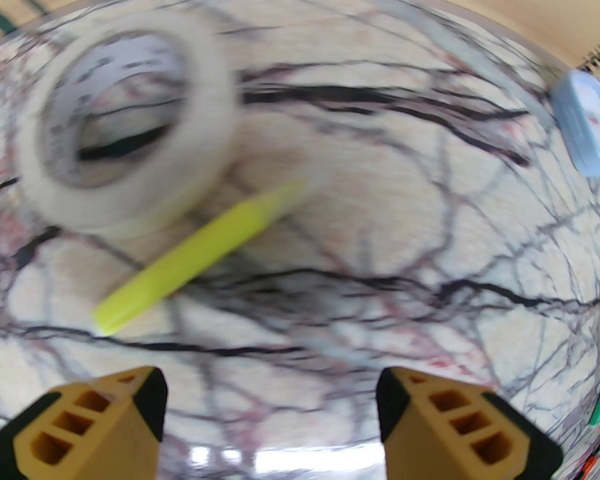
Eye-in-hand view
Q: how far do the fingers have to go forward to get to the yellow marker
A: 5.0cm
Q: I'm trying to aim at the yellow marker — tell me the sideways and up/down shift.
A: left 2.9cm, up 1.1cm
